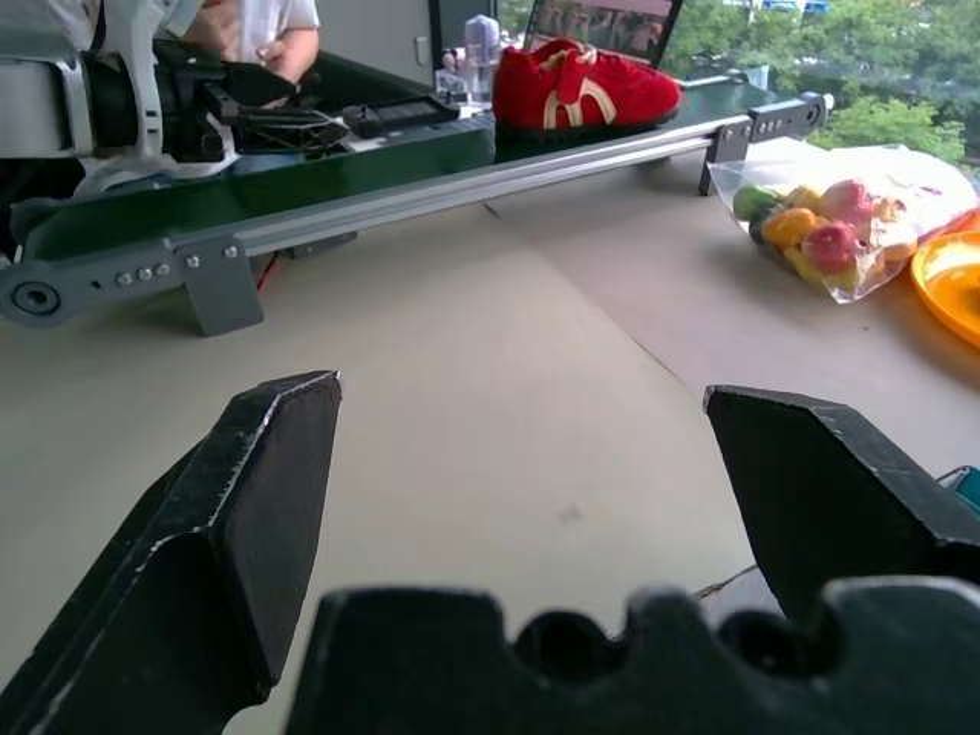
### Can you tell how far the shoe @ (567, 91) is from the camera?
1) 10cm
2) 50cm
3) 29cm
4) 17cm
2

### Estimate the physical length of the shoe @ (567, 91) from the picture.
1) 6cm
2) 10cm
3) 26cm
4) 16cm
4

